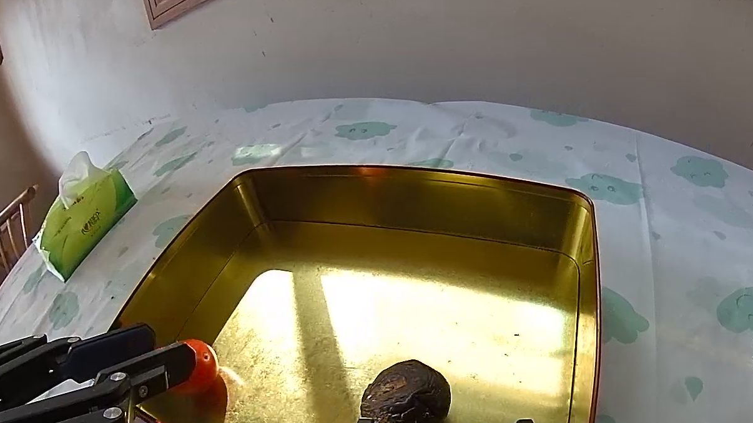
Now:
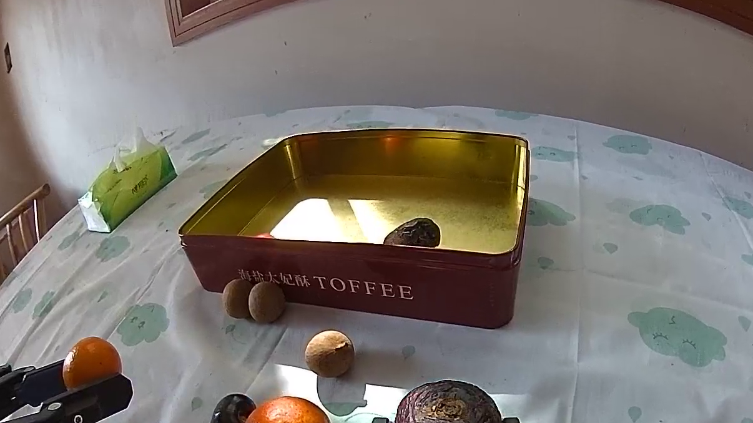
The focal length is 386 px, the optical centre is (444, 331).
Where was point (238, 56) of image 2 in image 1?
[221, 37]
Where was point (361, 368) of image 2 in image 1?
out of view
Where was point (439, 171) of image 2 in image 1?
[453, 230]
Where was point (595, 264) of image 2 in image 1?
out of view
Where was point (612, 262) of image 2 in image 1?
[694, 418]
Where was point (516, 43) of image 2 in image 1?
[555, 20]
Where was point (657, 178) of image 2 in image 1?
[741, 232]
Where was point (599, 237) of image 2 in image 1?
[680, 366]
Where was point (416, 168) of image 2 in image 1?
[420, 223]
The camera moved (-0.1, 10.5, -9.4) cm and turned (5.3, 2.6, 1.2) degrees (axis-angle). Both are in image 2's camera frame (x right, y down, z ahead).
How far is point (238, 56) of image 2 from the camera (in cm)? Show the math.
Match in image 1: (221, 37)
Lens distortion: too large to triangulate
Estimated depth: about 59.9 cm
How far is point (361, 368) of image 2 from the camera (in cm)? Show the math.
Match in image 1: out of view, so can't triangulate
Estimated depth: about 20.1 cm
